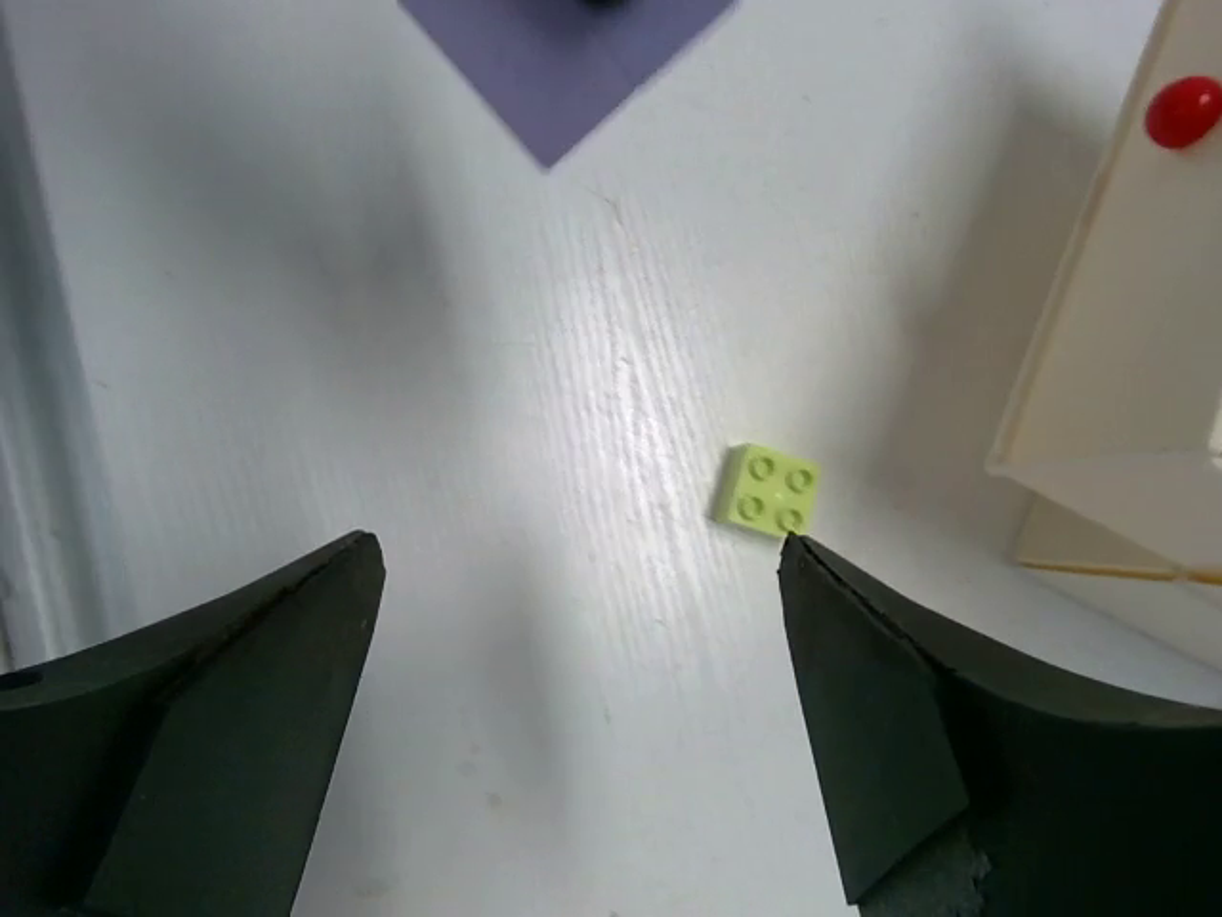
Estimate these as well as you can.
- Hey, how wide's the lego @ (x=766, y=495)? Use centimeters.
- The lego @ (x=766, y=495) is roughly 3.6 centimeters across.
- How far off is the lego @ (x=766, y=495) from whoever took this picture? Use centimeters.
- The estimated depth of the lego @ (x=766, y=495) from the camera is 28.8 centimeters.
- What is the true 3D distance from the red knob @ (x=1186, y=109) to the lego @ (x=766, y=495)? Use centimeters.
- Between the red knob @ (x=1186, y=109) and the lego @ (x=766, y=495), the distance is 17.1 centimeters.
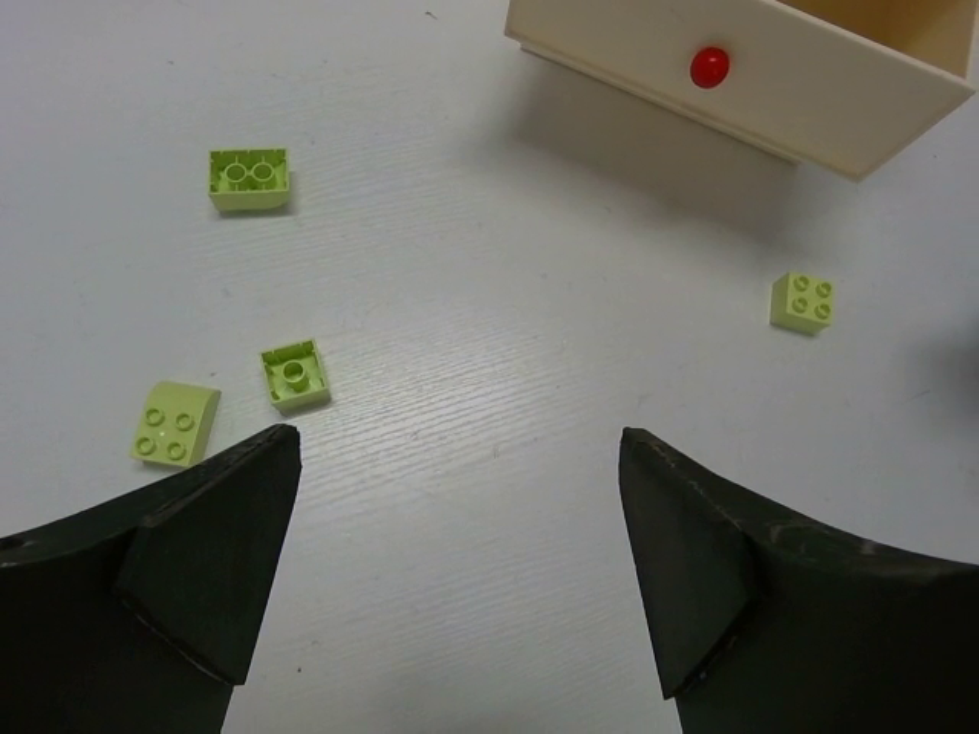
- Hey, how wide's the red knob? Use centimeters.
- The red knob is roughly 1.9 centimeters across.
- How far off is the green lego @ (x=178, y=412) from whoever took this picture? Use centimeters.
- The estimated depth of the green lego @ (x=178, y=412) from the camera is 32.6 centimeters.
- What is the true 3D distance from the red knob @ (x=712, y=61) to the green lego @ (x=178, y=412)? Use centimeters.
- Between the red knob @ (x=712, y=61) and the green lego @ (x=178, y=412), the distance is 33.5 centimeters.
